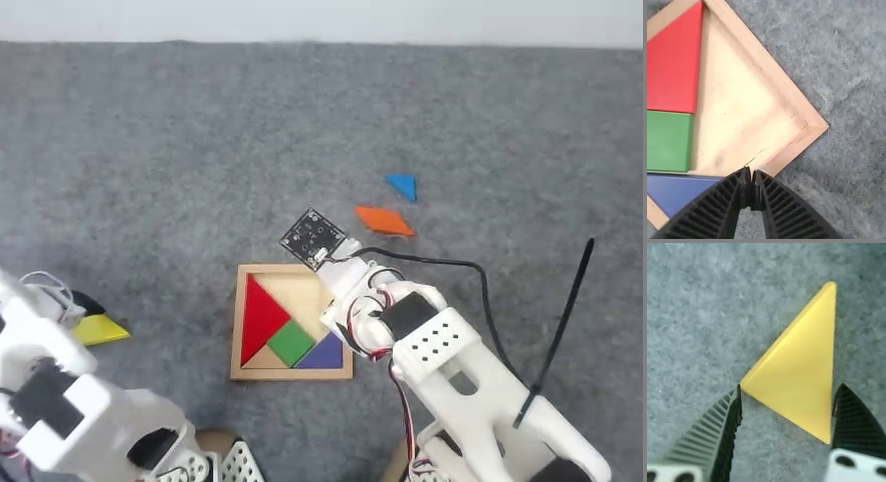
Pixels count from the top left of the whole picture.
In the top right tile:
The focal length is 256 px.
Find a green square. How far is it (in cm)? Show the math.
Position in the image: (660, 140)
Opposite edges: (657, 171), (661, 111)
Apparent span = sqrt((661 - 657)^2 + (171 - 111)^2) = 60 px
True span ≈ 3.7 cm
Depth = focal length * true span / apparent span = 256 * 3.7 / 60 = 15.8 cm
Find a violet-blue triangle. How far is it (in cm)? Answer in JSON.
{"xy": [677, 189], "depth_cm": 15.9}
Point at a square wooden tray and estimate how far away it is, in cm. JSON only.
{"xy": [770, 68], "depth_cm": 16.9}
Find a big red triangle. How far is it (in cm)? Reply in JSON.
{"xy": [657, 70], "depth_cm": 15.8}
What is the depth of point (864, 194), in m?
0.18
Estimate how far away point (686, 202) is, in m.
0.16
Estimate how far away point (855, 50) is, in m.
0.18
